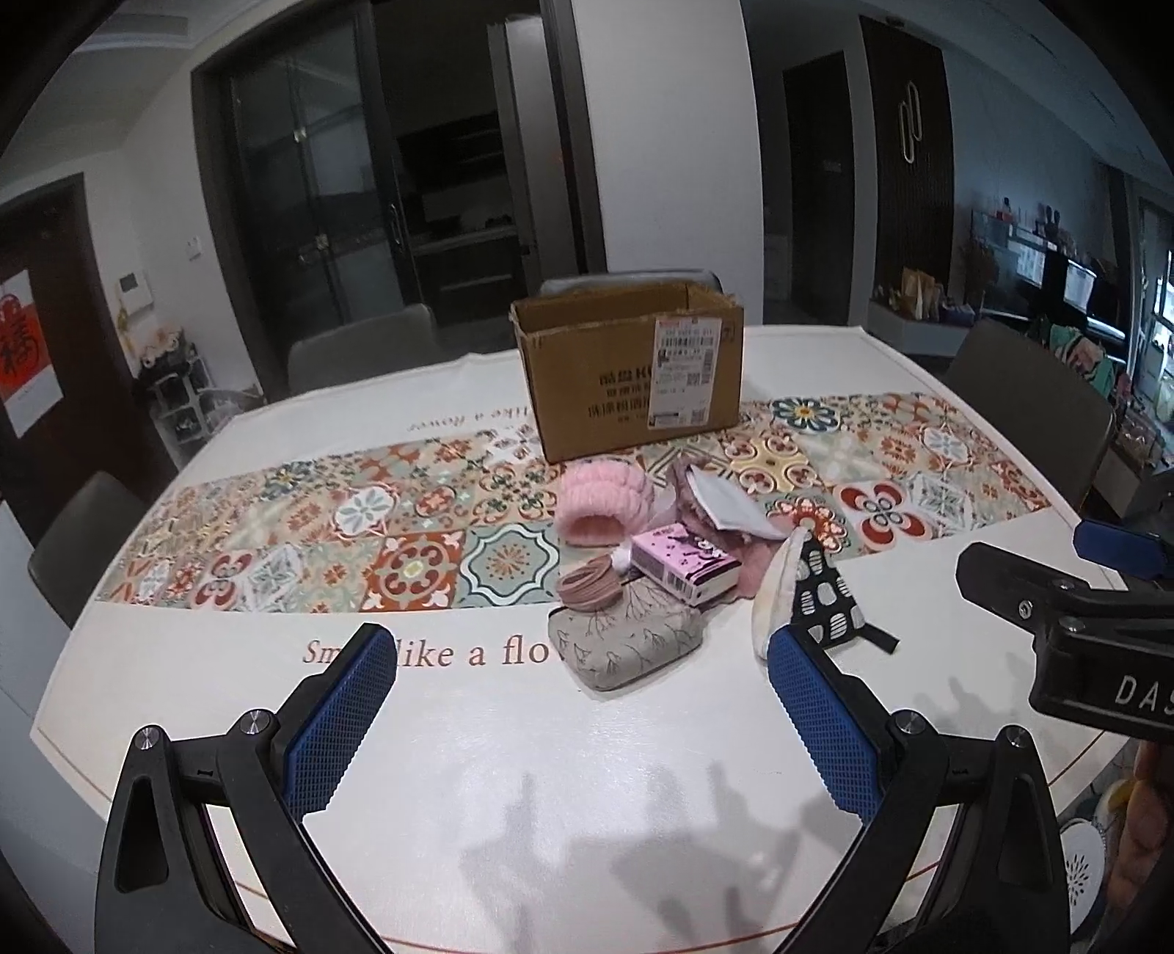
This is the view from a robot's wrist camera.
<question>Would you mind estimating how wide the pink fluffy headband at pixel (605, 498) is?
A. 7.6 centimeters
B. 3.7 centimeters</question>
<answer>A</answer>
<question>What's the end-to-end length of the pink tissue pack at pixel (687, 564)?
A. 4.1 centimeters
B. 7.9 centimeters
C. 15.6 centimeters</question>
<answer>B</answer>
<question>Along whichever side is longest, how long is the grey patterned pouch at pixel (617, 643)?
A. 19.0 centimeters
B. 9.3 centimeters
C. 13.3 centimeters
D. 6.5 centimeters</question>
<answer>B</answer>
<question>How much distance separates the camera from the cardboard box at pixel (646, 362)?
A. 94.1 centimeters
B. 203.5 centimeters
C. 20.1 centimeters
D. 43.5 centimeters</question>
<answer>D</answer>
